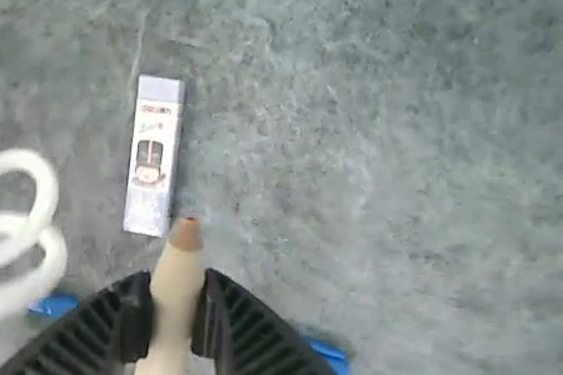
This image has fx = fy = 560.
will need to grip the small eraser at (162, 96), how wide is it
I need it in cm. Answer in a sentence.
Width-wise, the small eraser at (162, 96) comes in at 1.8 cm.
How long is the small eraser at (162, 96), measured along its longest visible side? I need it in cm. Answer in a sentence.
The physical length of the small eraser at (162, 96) comes to roughly 6.1 cm.
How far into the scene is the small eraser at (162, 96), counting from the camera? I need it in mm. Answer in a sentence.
Measured from the camera, the small eraser at (162, 96) is 212 mm away.
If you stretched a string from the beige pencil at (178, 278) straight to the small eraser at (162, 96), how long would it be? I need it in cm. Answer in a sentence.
A string stretched from the beige pencil at (178, 278) to the small eraser at (162, 96) would measure 10.3 cm.
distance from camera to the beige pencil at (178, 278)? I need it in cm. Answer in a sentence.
From the lens, the beige pencil at (178, 278) is about 12.7 cm away.
